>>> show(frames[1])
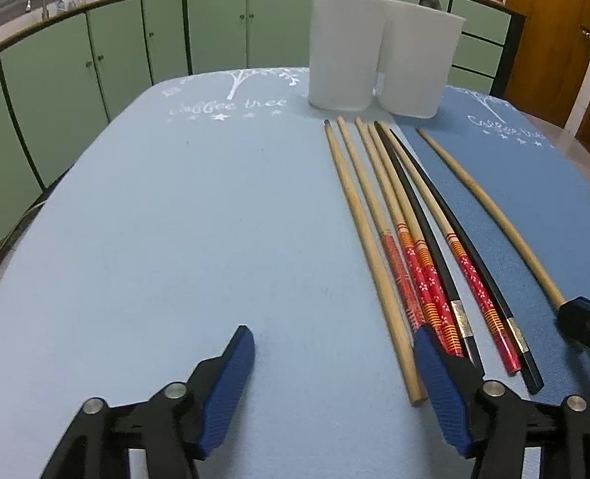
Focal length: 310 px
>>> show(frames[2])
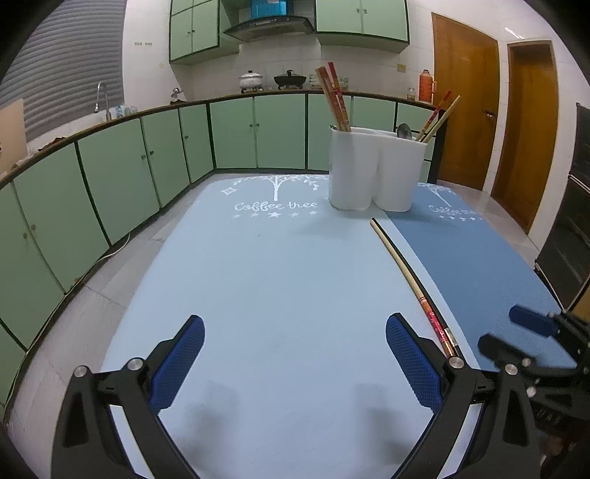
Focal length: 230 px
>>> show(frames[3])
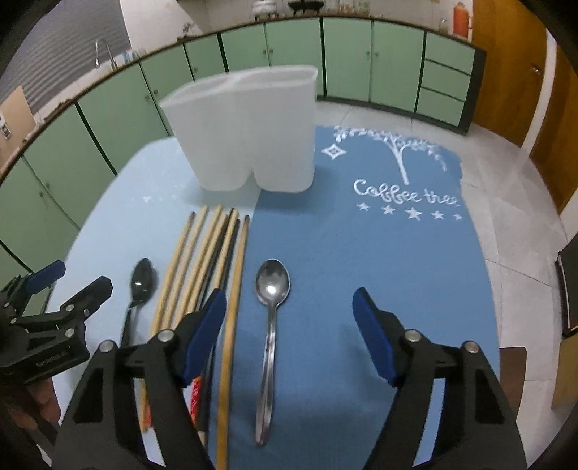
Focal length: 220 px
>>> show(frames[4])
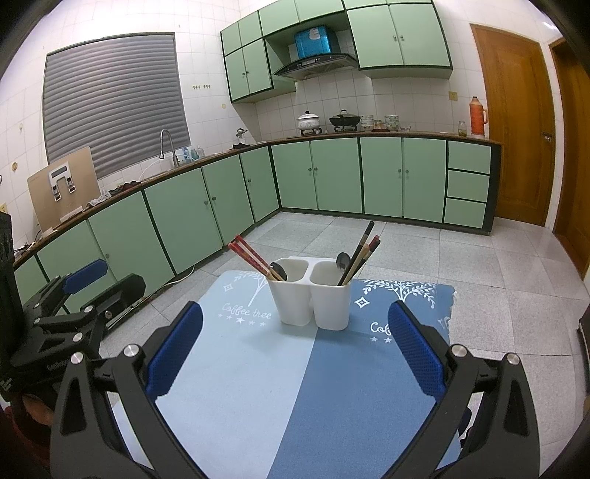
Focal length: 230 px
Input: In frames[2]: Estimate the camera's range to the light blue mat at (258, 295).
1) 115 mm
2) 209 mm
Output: 2
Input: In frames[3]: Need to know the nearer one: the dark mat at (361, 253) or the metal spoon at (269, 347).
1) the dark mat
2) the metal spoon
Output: 2
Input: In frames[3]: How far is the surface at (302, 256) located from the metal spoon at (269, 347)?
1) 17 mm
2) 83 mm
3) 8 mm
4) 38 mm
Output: 2
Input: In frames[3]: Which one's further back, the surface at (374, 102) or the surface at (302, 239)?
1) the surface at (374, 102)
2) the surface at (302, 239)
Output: 1
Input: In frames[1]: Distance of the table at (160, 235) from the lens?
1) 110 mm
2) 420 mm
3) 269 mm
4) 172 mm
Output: 4
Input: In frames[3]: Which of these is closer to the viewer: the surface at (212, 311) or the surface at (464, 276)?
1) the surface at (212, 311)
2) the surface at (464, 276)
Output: 1
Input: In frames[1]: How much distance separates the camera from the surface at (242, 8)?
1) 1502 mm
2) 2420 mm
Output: 1
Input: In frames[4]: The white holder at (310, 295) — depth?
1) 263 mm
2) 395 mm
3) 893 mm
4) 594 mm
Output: 2
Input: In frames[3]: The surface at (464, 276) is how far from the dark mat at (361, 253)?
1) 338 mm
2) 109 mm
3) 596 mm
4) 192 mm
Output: 2
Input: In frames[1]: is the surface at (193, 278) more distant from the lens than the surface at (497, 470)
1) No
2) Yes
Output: 2
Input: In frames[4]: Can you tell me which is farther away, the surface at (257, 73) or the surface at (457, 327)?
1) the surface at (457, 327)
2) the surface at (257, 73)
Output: 2
